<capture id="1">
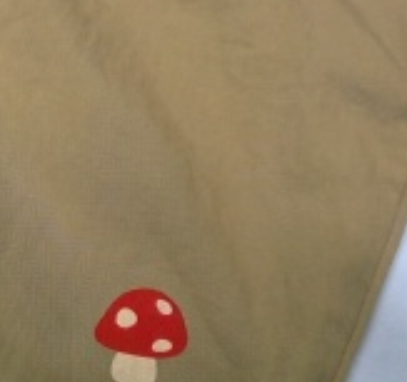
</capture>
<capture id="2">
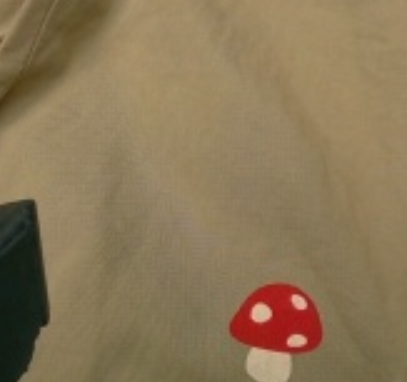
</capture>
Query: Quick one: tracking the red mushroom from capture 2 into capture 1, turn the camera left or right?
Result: left
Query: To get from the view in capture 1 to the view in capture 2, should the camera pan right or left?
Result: left
